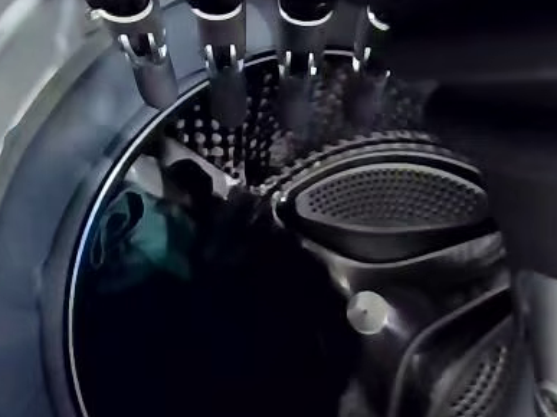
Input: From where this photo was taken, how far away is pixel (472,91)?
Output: Approx. 6.2 cm
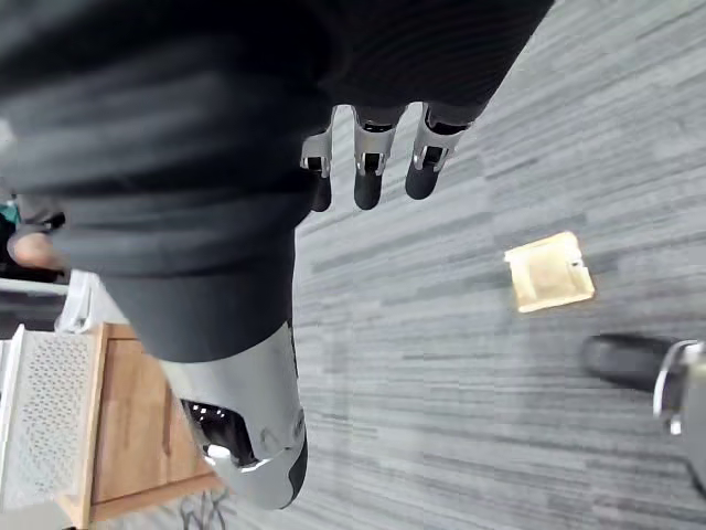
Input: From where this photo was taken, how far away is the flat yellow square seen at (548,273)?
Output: Approx. 54.5 cm
